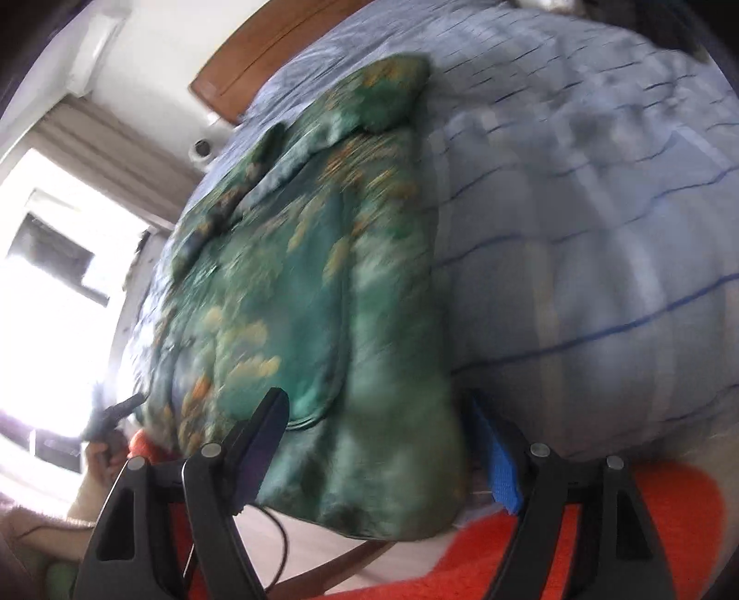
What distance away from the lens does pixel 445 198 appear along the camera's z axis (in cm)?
16.3

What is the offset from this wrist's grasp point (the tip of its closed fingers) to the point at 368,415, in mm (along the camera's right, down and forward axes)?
(-3, 4, -18)

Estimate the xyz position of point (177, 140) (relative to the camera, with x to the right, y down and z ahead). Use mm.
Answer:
(-1721, -1559, 1701)

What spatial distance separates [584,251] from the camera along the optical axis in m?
0.109

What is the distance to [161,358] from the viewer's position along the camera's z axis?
313mm

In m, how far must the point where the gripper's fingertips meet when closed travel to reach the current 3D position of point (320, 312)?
0.052

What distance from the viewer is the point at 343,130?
8.52 inches

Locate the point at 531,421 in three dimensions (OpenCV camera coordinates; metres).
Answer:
(0.064, 0.042, 0.096)

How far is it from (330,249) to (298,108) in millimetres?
729

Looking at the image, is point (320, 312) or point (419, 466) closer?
point (419, 466)

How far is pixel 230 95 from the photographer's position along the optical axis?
1.344 metres

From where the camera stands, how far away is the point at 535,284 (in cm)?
11.5

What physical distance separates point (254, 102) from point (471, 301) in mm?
1862

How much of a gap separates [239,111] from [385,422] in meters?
2.240

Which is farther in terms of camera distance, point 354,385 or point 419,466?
point 354,385

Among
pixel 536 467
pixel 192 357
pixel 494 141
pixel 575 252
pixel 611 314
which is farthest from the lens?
pixel 192 357

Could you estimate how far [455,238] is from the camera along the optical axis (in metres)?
0.147

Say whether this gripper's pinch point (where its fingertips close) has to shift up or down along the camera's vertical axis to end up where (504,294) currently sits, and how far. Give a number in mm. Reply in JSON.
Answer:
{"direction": "up", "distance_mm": 47}

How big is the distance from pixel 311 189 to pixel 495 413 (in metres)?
0.209

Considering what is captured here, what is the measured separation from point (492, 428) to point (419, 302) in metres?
0.063

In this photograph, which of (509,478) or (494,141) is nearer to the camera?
(509,478)

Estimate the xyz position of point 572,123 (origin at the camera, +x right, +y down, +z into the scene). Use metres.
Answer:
(0.150, -0.144, 0.135)

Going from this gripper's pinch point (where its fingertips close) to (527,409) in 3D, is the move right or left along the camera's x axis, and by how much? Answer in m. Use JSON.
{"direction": "right", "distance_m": 0.061}

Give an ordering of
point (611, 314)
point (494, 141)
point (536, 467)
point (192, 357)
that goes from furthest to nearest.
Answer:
point (192, 357)
point (494, 141)
point (611, 314)
point (536, 467)

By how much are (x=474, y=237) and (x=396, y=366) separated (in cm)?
8.2

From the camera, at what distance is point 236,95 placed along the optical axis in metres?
1.353

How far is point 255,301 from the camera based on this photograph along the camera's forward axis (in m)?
0.195
